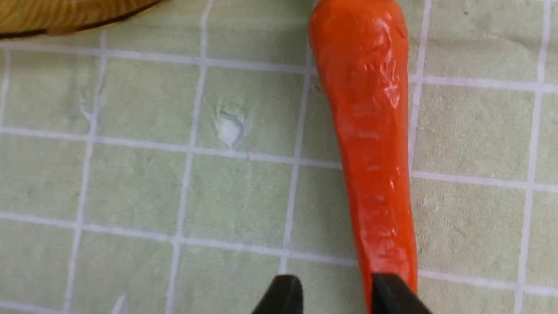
<question>Which is the more faraway one, the spot at pixel (190, 103) or the spot at pixel (548, 86)?</question>
<answer>the spot at pixel (190, 103)</answer>
<question>Which is the more faraway one, the spot at pixel (404, 213) or the spot at pixel (265, 217)?</question>
<answer>the spot at pixel (265, 217)</answer>
<question>how far away is the spot at pixel (314, 307) from the camera in this shot</question>
<answer>226 mm</answer>
<question>depth of the spot at pixel (479, 73)</question>
<answer>222 mm</answer>
<question>Say how far the spot at pixel (548, 86) is from the spot at pixel (190, 103).</question>
<answer>155 mm</answer>
<question>Estimate depth: the spot at pixel (331, 240).</question>
<answer>227 mm</answer>
<question>Can you estimate how far the spot at pixel (404, 213) is from the spot at pixel (314, 307)?</question>
<answer>59 mm</answer>
<question>The spot at pixel (479, 73) from the spot at pixel (265, 217), distance?</question>
<answer>111 mm</answer>
